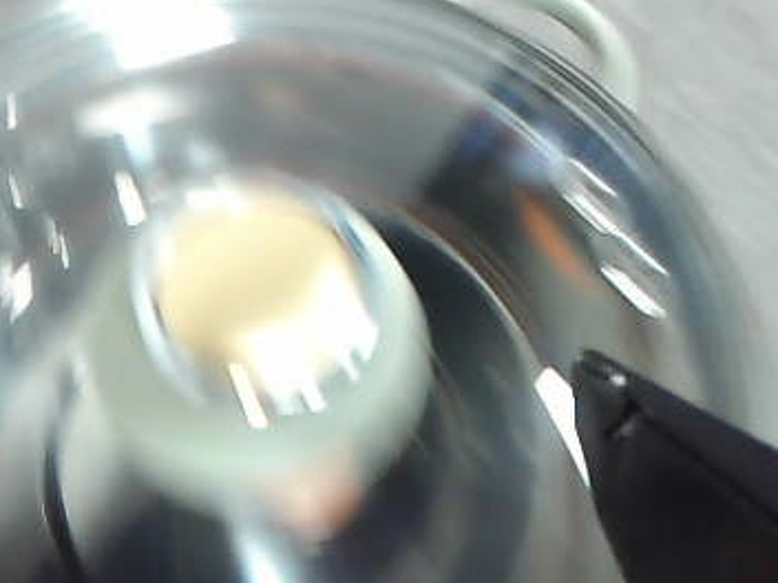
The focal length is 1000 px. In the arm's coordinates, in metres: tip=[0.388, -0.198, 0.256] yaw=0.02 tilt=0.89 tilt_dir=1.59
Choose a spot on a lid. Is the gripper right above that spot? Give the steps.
Lid: at (222, 338)
Where the gripper would land: (283, 515)
Error right in the picture ≈ -0.011 m
Error up in the picture ≈ 0.024 m
Picture right, in the arm's axes = (cos(yaw), sin(yaw)) = (cos(0.02), sin(0.02)) = (1.000, 0.020)
Picture up, in the arm's axes = (-sin(yaw), cos(yaw)) = (-0.020, 1.000)
Move = error right × picture right + error up × picture up = -0.011 × (1.000, 0.020) + 0.024 × (-0.020, 1.000) = (-0.011, 0.024) m
New position = tip + move = (0.388, -0.198) + (-0.011, 0.024) = (0.377, -0.174) m
Distance to move = √((-0.011)² + 0.024²) = 0.026 m
Lined up (within 0.02 m)? 0.026 ≥ 0.02, so no
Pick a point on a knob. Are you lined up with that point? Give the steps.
Knob: at (268, 323)
Where the gripper would land: (283, 515)
Error right in the picture ≈ -0.002 m
Error up in the picture ≈ 0.027 m
Picture right, in the arm's axes = (cos(yaw), sin(yaw)) = (cos(0.02), sin(0.02)) = (1.000, 0.020)
Picture up, in the arm's axes = (-sin(yaw), cos(yaw)) = (-0.020, 1.000)
Move = error right × picture right + error up × picture up = -0.002 × (1.000, 0.020) + 0.027 × (-0.020, 1.000) = (-0.003, 0.027) m
New position = tip + move = (0.388, -0.198) + (-0.003, 0.027) = (0.385, -0.171) m
Distance to move = √((-0.003)² + 0.027²) = 0.027 m
Lined up (within 0.02 m)? 0.027 ≥ 0.02, so no
